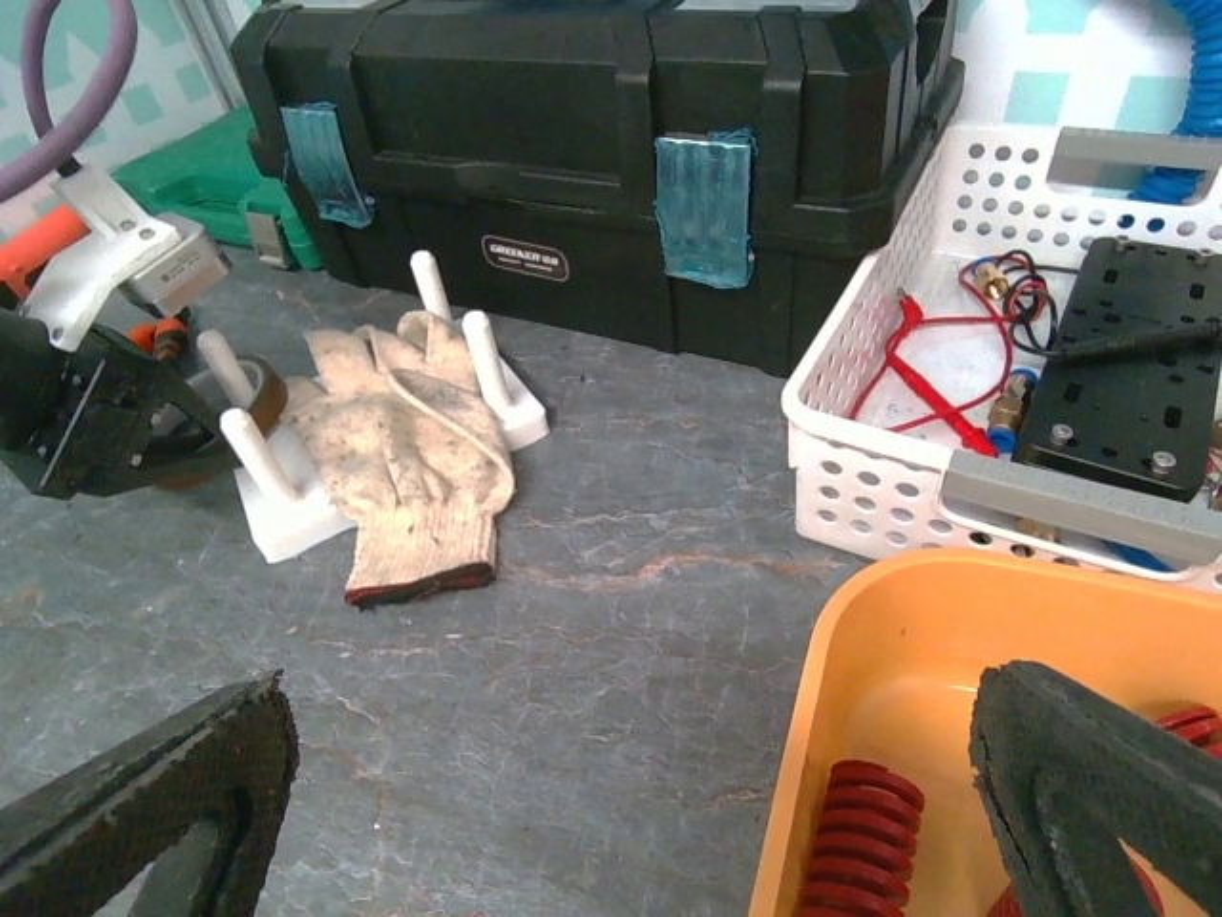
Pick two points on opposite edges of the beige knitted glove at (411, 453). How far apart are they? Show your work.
Actual span ≈ 9.0 cm
Edge pixels: (325, 483), (497, 424)
Span in the image = √((497 - 325)² + (483 - 424)²) = 182 px
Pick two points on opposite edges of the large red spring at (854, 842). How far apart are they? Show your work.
Actual span ≈ 2.8 cm
Edge pixels: (816, 835), (912, 855)
Span in the image = √((912 - 816)² + (855 - 835)²) = 98 px
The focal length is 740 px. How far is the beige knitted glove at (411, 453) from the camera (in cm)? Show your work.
Depth = focal length · actual span / span in the image = 740 · 9.0 / 182 = 36.6 cm
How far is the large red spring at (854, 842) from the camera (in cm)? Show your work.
Depth = focal length · actual span / span in the image = 740 · 2.8 / 98 = 21.1 cm
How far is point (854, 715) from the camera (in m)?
0.265
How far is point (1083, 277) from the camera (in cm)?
40.1
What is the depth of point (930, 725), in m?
0.265
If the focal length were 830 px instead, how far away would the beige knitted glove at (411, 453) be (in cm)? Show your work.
Depth = focal length · actual span / span in the image = 830 · 9.0 / 182 = 41.0 cm
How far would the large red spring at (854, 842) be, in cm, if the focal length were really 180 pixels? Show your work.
Depth = focal length · actual span / span in the image = 180 · 2.8 / 98 = 5.1 cm
